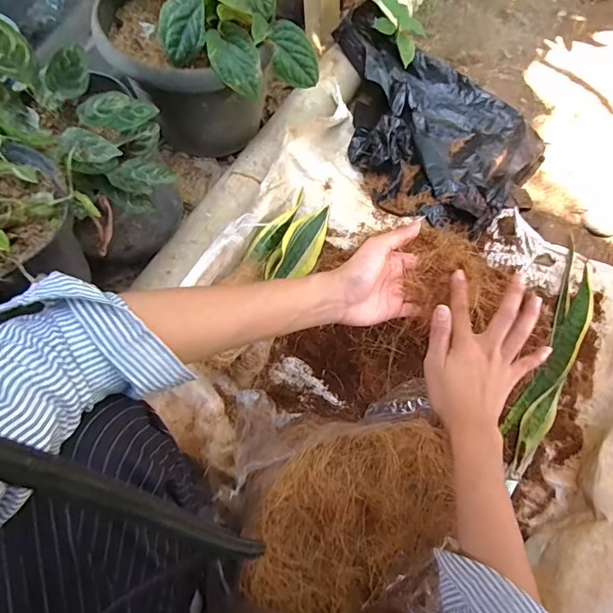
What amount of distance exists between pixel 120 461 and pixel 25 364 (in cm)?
7.6

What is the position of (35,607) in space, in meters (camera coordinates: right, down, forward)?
(-0.155, 0.177, 0.276)

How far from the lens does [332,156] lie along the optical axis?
81.1cm

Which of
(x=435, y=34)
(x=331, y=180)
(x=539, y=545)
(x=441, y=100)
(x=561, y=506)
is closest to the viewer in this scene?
(x=539, y=545)

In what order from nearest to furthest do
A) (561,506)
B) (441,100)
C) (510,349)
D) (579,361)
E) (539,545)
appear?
(510,349), (539,545), (561,506), (579,361), (441,100)

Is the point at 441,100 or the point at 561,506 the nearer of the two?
the point at 561,506

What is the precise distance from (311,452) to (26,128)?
497 mm

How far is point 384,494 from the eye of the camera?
1.555 ft

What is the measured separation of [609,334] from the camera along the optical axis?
0.677 m

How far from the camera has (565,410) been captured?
62.9cm

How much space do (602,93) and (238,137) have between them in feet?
2.610

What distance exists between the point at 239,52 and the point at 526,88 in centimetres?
68.1

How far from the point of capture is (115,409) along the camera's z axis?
0.298 metres

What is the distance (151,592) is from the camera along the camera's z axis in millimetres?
302

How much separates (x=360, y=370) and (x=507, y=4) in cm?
100.4

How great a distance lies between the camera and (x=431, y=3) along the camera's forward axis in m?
1.016

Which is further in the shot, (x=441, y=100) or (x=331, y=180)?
(x=441, y=100)

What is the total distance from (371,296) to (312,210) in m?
0.399

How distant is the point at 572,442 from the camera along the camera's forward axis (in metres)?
0.605

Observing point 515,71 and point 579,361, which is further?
point 515,71

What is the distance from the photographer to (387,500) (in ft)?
1.547

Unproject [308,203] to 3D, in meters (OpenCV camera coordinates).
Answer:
(0.009, -0.176, 0.768)

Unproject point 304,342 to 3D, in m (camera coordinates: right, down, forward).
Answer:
(0.002, 0.054, 0.667)
